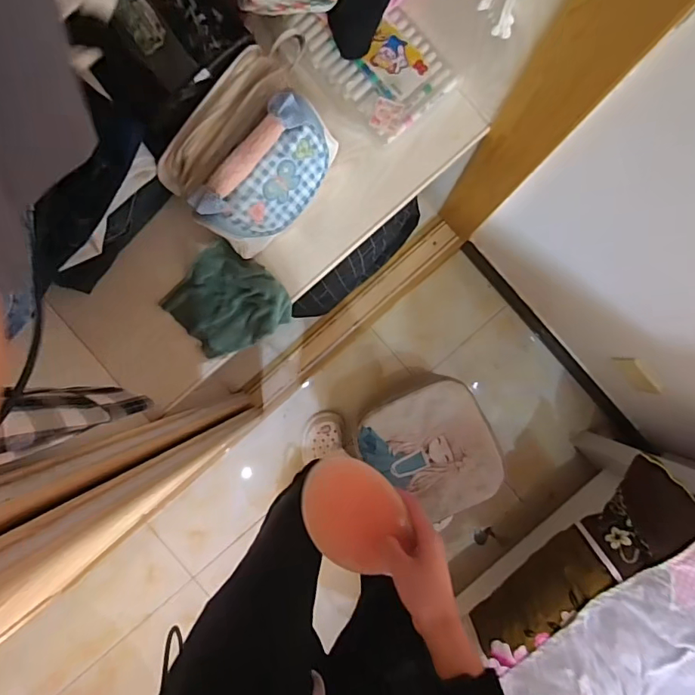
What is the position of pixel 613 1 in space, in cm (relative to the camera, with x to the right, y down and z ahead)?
(22.4, -29.1, 39.4)

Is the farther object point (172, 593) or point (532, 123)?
point (172, 593)

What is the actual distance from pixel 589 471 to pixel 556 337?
0.364m

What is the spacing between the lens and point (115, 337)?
2.290ft

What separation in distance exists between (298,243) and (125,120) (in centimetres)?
26.2

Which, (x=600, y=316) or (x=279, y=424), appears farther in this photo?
(x=279, y=424)

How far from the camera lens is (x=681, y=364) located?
79.9 cm

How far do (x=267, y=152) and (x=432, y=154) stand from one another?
23.5cm

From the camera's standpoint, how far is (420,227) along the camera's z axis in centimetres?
108.4

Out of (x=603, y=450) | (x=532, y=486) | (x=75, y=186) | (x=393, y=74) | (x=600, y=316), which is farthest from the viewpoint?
(x=532, y=486)

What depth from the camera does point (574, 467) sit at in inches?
46.75

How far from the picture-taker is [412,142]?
2.144 ft

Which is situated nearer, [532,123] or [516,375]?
[532,123]

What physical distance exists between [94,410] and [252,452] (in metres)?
0.833

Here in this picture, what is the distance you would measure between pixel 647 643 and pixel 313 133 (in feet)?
2.918

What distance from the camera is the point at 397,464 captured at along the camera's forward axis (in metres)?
0.942

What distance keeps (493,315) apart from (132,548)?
3.611 ft

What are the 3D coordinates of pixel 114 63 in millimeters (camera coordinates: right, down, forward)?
(-272, -332, 545)

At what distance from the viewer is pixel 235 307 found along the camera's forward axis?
26.49 inches

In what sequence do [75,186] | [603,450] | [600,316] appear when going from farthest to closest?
[603,450] > [600,316] > [75,186]

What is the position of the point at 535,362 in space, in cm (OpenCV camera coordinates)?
(46.6, 3.8, 116.1)

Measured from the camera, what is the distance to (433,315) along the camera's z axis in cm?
125.5

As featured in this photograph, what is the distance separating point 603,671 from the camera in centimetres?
73.0
